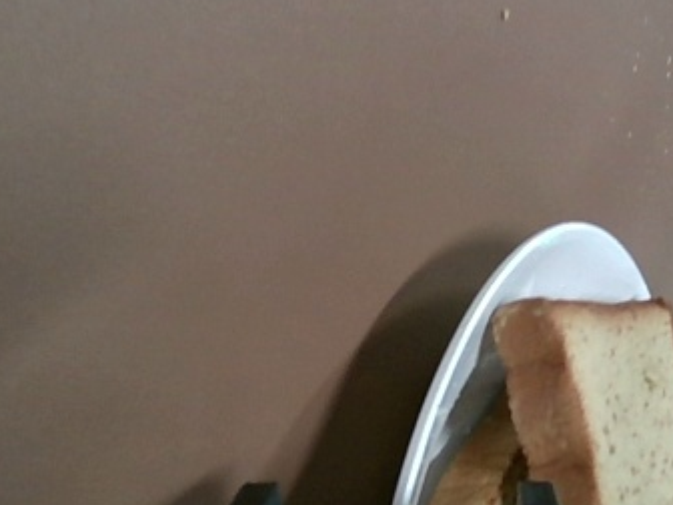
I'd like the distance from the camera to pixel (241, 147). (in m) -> ~0.175 m
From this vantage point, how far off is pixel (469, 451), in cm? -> ~22.0 cm
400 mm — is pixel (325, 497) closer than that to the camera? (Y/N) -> Y
